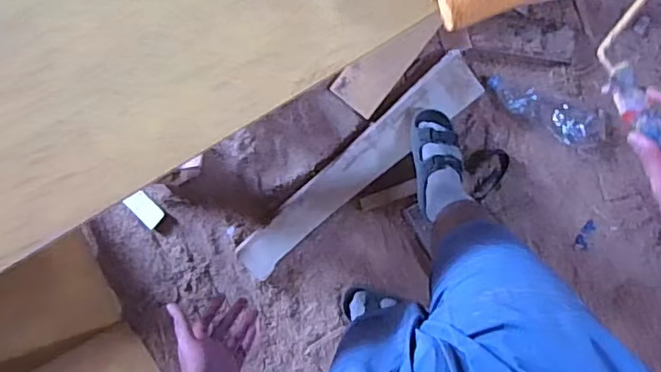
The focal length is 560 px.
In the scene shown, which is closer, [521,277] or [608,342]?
[608,342]

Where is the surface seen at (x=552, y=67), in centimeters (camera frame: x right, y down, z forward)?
(57.3, -30.7, 144.6)

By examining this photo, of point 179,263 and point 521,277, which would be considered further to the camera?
point 179,263

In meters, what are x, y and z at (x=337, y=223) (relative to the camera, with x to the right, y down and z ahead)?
(0.019, 0.097, 1.466)

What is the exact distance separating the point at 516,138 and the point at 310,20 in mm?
906

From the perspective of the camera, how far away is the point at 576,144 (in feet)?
4.734

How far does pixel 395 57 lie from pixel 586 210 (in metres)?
0.633

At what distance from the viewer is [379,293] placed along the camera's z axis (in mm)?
1478

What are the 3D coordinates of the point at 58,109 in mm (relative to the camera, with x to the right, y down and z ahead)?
(-353, -99, 729)

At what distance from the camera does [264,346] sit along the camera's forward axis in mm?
1479

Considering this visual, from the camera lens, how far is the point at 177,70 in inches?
28.38

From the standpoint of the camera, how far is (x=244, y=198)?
144.5 cm

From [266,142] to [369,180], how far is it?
28.0 cm

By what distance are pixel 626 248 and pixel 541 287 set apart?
933 millimetres

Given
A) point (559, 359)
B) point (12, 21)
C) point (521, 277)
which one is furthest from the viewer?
point (12, 21)

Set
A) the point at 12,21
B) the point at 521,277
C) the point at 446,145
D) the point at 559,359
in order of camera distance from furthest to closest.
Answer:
the point at 446,145 → the point at 12,21 → the point at 521,277 → the point at 559,359

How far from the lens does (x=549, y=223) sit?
57.84 inches

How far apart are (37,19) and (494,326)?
695 mm

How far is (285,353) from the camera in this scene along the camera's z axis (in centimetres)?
147.2

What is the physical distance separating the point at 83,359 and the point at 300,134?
74.3 cm

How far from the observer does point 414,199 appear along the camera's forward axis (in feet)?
4.737

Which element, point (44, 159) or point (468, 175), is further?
point (468, 175)

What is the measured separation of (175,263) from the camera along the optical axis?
1475 millimetres
